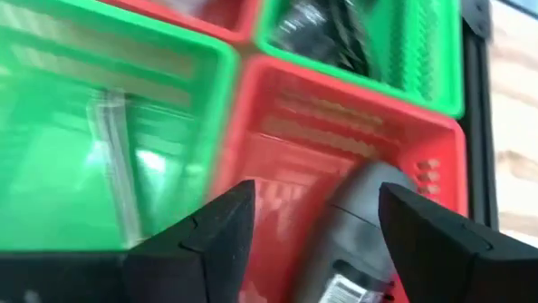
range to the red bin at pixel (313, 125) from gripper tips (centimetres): 6.0
